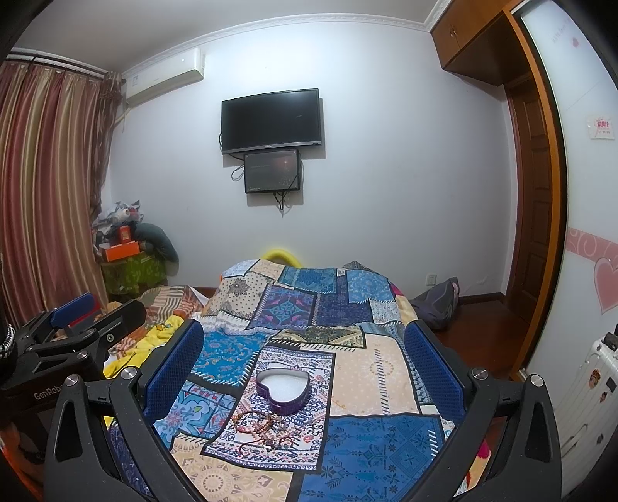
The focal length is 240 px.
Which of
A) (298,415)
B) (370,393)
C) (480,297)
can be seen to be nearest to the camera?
(298,415)

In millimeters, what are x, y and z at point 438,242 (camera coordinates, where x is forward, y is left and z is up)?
(1625, -1060, 101)

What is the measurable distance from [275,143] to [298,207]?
1.581 ft

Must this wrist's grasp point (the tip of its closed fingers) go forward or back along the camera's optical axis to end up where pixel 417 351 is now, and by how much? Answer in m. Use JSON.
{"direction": "back", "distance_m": 0.035}

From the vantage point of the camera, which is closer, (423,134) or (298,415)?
(298,415)

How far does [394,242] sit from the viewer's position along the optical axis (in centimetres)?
166.5

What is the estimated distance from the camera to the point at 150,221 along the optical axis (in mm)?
1810

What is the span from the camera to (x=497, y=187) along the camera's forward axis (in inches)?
56.43

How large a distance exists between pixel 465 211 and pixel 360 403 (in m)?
1.774

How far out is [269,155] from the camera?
4.996 feet

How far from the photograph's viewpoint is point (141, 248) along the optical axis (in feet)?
4.963

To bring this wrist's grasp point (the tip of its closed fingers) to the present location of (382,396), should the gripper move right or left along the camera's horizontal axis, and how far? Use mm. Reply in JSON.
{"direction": "right", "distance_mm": 151}

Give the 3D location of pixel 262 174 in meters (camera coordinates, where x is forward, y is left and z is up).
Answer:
(1.559, 0.264, 0.552)

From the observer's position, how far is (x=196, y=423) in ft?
0.997

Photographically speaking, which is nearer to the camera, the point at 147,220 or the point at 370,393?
the point at 370,393

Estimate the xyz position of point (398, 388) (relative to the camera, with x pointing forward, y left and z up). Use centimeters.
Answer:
(38.6, -19.0, -26.0)

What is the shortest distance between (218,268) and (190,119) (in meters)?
1.264

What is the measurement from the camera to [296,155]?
150.9cm

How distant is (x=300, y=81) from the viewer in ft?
4.682

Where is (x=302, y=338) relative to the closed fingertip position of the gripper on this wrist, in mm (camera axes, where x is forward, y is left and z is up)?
(450, -3, -173)

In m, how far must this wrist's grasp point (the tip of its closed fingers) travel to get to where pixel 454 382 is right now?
0.085

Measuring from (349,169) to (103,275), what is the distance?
2.107 meters

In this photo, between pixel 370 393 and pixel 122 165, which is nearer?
pixel 370 393

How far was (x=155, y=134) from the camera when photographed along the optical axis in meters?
1.617

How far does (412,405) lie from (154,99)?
8.528 ft

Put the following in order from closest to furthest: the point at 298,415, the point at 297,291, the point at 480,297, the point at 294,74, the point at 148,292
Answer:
the point at 298,415
the point at 297,291
the point at 148,292
the point at 294,74
the point at 480,297

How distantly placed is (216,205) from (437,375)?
1.844m
